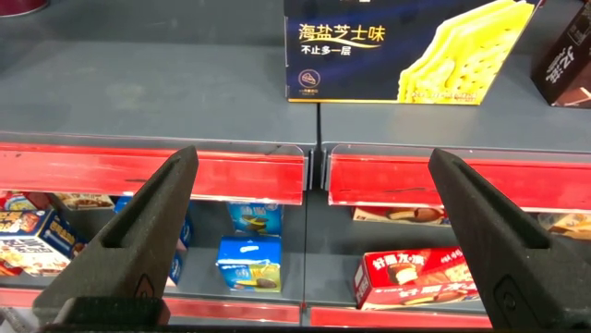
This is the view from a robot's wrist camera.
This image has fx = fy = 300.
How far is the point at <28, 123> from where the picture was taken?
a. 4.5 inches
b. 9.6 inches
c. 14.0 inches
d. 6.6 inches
b
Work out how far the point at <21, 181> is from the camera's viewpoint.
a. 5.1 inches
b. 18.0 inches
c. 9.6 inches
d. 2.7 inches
c
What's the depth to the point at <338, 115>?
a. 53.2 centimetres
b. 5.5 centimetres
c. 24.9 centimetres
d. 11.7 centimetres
c
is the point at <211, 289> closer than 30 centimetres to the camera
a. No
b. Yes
a
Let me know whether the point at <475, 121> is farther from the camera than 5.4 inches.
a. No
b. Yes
b
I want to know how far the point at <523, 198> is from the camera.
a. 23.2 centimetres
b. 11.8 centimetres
a
